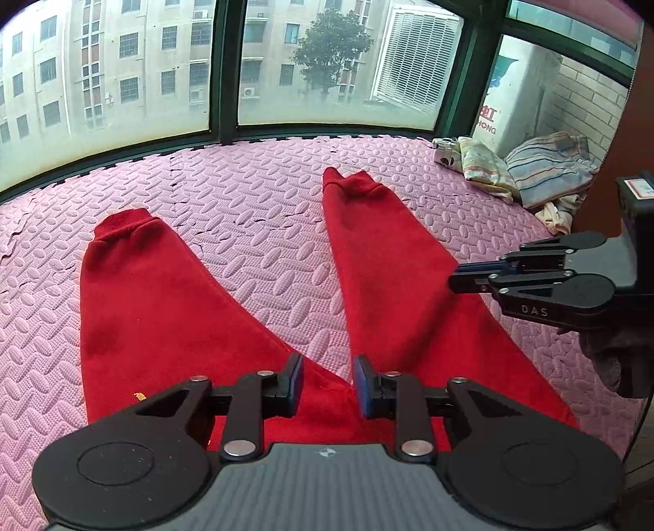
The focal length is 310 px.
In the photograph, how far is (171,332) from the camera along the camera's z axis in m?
0.210

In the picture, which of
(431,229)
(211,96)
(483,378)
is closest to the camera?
(483,378)

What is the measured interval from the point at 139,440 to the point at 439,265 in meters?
0.292

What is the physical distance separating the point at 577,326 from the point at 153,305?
12.17 inches

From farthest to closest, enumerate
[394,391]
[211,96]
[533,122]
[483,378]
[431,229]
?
[533,122], [211,96], [431,229], [483,378], [394,391]

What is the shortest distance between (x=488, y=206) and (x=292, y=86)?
0.457m

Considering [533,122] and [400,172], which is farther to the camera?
[533,122]

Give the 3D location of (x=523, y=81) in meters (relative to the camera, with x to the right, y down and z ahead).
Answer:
(0.643, -0.679, 0.672)

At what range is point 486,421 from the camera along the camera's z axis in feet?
0.209

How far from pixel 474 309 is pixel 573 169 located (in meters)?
0.474

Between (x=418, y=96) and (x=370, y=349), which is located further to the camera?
(x=418, y=96)

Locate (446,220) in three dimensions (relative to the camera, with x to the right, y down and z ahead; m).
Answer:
(0.169, -0.096, 0.406)

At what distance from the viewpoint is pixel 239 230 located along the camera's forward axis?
0.321 meters

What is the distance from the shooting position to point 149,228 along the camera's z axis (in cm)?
26.6

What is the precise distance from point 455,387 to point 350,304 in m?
0.160

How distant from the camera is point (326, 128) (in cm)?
61.8

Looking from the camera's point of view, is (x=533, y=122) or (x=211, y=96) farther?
(x=533, y=122)

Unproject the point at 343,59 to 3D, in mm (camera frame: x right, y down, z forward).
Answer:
(33, -497, 525)

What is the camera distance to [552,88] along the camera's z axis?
715 millimetres

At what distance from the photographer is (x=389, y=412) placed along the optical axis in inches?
3.82

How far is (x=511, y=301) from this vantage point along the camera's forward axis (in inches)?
7.00

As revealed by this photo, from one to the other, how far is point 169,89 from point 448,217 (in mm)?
543

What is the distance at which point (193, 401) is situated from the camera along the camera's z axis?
7.7 cm
